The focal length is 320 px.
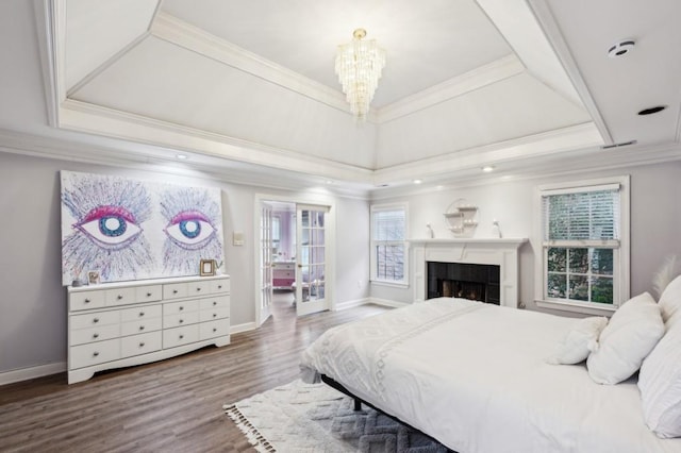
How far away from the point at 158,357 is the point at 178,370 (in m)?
0.40

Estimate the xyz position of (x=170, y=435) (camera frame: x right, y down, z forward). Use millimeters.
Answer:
(-1207, 1488, 2256)

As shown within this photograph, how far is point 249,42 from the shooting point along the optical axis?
10.1 ft

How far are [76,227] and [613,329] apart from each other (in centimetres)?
461

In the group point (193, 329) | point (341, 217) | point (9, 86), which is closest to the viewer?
point (9, 86)

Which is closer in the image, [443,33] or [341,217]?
[443,33]

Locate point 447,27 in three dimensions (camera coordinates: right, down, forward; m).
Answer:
(0.94, -1.76, 2.80)

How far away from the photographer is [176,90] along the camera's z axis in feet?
10.4

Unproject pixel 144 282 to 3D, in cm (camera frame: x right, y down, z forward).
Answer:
(-220, 63, 355)

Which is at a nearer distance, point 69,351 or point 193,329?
point 69,351

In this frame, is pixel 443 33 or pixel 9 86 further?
pixel 443 33

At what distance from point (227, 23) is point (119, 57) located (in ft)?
3.16

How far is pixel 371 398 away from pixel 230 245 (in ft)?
10.7

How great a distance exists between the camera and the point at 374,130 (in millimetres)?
4957

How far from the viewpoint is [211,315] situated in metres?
4.00

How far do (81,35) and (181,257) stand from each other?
8.52 feet

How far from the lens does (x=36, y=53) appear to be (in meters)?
1.75

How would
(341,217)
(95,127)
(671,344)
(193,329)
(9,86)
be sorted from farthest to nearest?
(341,217), (193,329), (95,127), (9,86), (671,344)

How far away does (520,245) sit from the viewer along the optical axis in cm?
446

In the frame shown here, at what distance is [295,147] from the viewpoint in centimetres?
447

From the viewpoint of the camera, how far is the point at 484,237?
16.1 ft

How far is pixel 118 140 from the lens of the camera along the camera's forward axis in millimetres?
3217

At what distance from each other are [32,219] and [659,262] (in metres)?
6.66
